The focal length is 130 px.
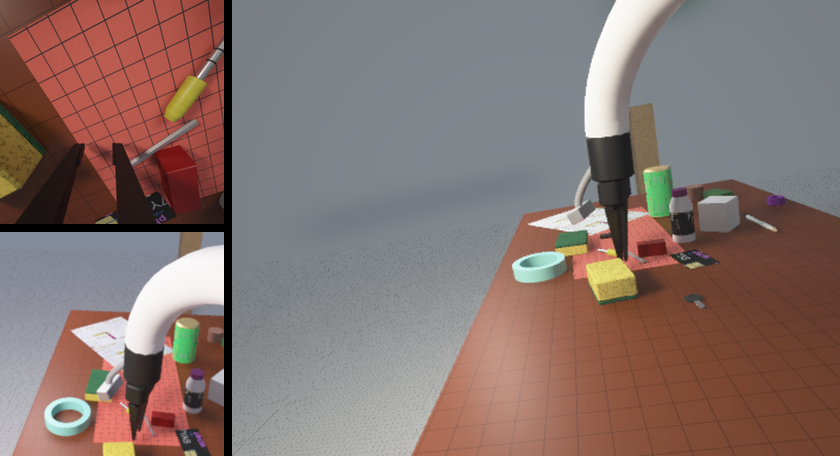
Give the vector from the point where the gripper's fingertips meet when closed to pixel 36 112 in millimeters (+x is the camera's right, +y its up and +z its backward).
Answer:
(-49, 27, 4)

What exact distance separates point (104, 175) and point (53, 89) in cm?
9.3

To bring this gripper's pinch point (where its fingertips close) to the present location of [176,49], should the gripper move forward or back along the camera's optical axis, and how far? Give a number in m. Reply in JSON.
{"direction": "back", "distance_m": 0.018}

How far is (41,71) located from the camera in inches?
3.49

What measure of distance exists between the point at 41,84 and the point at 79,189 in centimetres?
11.1

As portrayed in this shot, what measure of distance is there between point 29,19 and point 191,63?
109mm

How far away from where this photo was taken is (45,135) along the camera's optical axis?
0.354 ft

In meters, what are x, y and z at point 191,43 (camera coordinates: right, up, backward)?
(0.054, 0.046, -0.086)

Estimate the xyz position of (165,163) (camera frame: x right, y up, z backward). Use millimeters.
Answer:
(43, -41, -102)

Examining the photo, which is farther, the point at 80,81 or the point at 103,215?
the point at 103,215

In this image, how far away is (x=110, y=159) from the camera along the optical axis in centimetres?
11.9

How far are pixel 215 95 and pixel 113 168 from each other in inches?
4.23

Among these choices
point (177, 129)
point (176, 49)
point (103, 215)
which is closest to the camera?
point (176, 49)

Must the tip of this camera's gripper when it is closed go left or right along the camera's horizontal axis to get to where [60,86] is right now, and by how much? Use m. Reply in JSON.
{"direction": "left", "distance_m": 0.026}

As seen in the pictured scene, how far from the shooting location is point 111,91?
0.313ft

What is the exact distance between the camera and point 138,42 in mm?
84

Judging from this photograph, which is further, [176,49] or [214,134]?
[214,134]

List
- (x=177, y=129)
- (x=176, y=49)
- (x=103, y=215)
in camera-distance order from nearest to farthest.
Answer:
1. (x=176, y=49)
2. (x=177, y=129)
3. (x=103, y=215)

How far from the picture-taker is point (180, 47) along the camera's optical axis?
0.086 m

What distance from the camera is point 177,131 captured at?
107 millimetres

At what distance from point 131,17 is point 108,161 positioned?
11.4cm

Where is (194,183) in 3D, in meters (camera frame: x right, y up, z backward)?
(0.064, -0.056, -0.099)

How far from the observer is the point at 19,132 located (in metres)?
0.099

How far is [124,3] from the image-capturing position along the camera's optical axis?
76 mm

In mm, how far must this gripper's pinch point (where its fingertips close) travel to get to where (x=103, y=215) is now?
106

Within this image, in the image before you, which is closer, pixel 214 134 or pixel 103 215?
pixel 214 134

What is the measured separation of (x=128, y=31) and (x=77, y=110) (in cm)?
6.6
